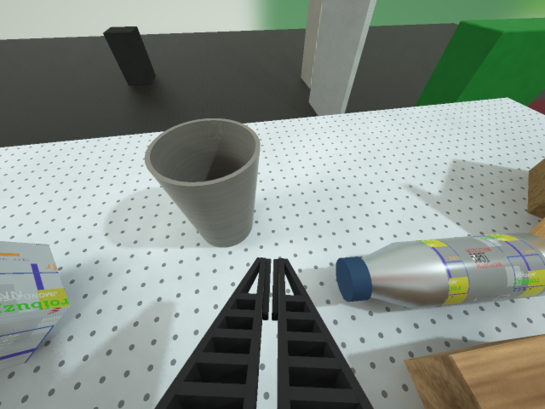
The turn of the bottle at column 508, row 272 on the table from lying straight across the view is 5 degrees.
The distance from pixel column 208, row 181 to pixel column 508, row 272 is 197 mm.
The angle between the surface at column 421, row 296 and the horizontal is 62 degrees.
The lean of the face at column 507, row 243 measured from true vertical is 70 degrees.
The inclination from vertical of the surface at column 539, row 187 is 0 degrees.
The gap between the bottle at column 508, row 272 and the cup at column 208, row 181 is 78 mm.
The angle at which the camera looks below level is 50 degrees.
